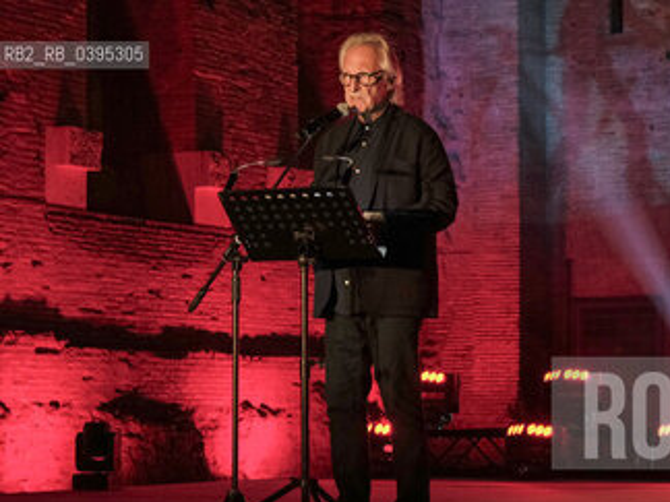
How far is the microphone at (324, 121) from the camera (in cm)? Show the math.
Opposite edges: (300, 136), (346, 104)
Real size across the view ≈ 19.8 cm
Size in pixels = √((346 - 300)² + (136 - 104)²) = 56 px
Focal length ≈ 1600 px
Distance = focal length · real size / size in pixels = 1600 · 19.8 / 56 = 565.7 cm
